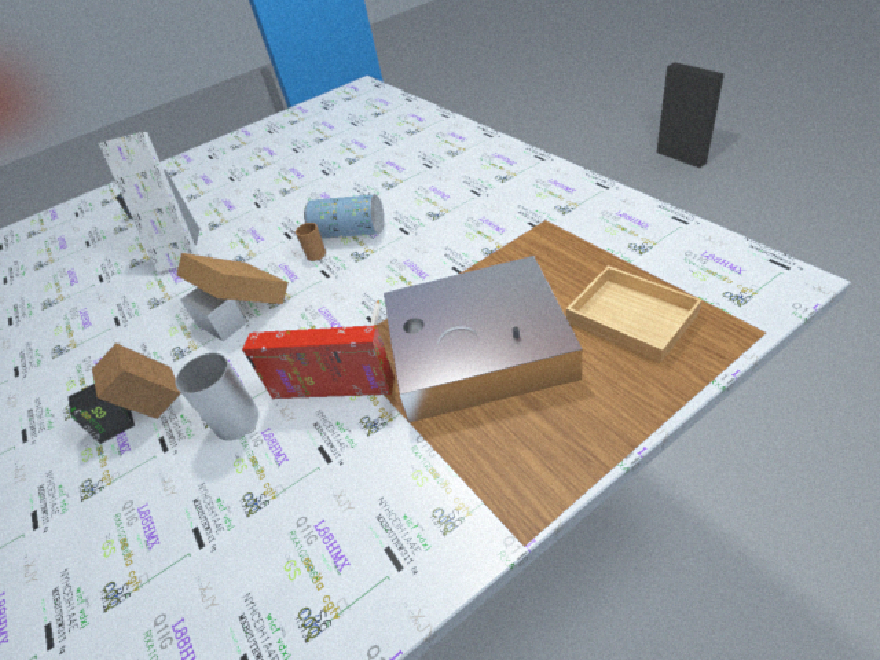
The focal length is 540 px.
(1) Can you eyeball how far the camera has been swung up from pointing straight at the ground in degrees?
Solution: 46
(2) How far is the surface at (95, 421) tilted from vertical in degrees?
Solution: 0
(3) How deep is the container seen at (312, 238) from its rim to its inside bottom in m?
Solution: 0.045
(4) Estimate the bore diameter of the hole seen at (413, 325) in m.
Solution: 0.027
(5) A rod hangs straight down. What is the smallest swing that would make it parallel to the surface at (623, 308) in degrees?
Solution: 90
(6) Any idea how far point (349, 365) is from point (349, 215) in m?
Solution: 0.341
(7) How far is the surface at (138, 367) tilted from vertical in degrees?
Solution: 25
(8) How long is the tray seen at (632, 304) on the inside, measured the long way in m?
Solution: 0.121
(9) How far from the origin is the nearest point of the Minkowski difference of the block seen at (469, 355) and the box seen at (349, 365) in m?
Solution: 0.009
